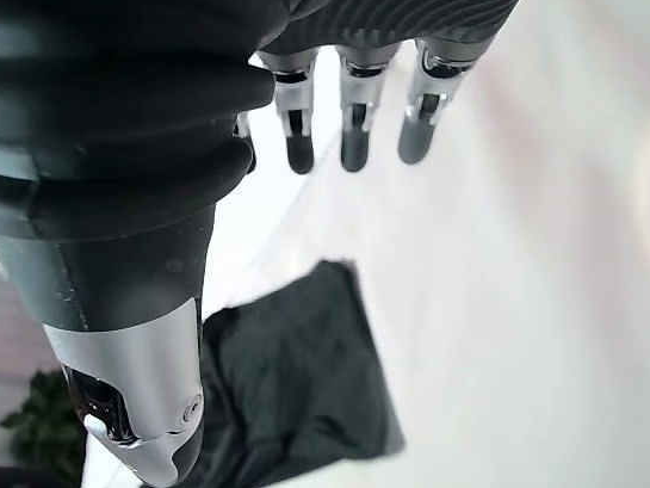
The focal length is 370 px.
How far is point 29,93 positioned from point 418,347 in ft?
0.933

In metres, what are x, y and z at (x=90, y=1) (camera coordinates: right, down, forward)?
(-0.025, -0.025, 0.039)

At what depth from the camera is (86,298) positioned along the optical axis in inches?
2.09

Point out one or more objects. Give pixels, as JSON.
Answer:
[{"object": "garment", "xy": [283, 399]}]

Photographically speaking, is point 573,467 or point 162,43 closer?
point 162,43

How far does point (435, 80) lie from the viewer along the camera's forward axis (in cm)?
12.5

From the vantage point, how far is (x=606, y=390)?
0.703ft

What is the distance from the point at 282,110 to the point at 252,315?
328mm

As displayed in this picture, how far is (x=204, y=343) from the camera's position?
17.51 inches

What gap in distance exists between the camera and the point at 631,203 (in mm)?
231

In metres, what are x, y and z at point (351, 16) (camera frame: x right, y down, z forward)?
(0.006, -0.052, 0.089)

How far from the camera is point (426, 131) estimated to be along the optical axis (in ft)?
0.498

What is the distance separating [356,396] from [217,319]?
0.228 meters

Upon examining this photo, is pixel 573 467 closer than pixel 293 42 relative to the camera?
No

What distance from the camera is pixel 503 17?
0.317ft

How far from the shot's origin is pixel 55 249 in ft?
0.158

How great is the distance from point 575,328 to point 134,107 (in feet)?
0.851

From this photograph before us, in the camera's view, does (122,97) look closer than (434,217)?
Yes
